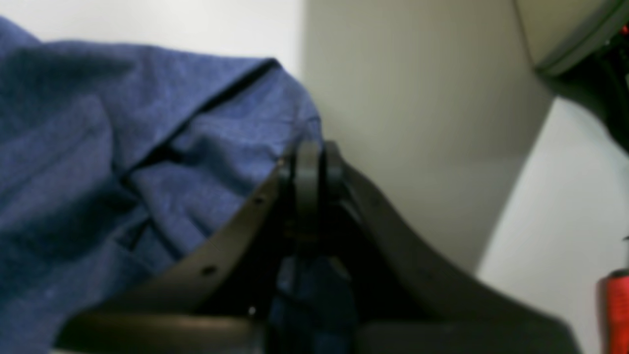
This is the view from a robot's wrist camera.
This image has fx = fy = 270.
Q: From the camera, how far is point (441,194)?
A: Approximately 17.9 centimeters.
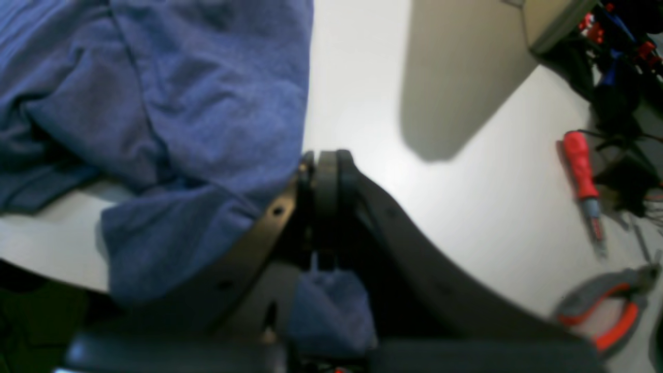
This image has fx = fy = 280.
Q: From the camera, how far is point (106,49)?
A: Approximately 23.6 centimeters.
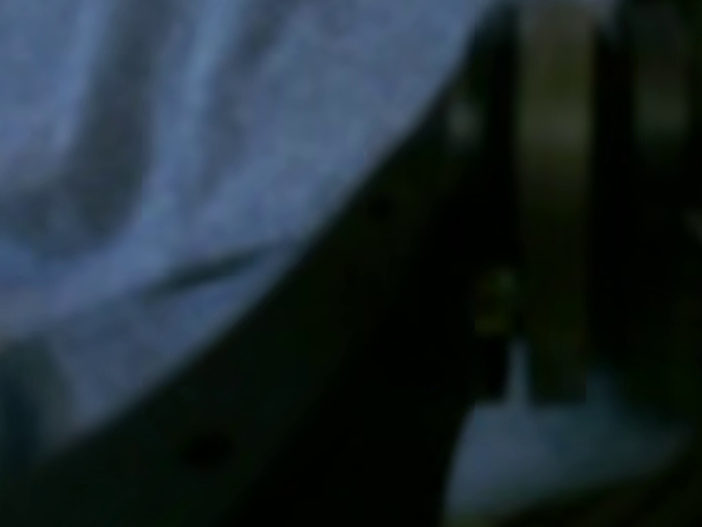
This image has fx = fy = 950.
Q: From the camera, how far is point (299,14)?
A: Approximately 16.3 centimeters.
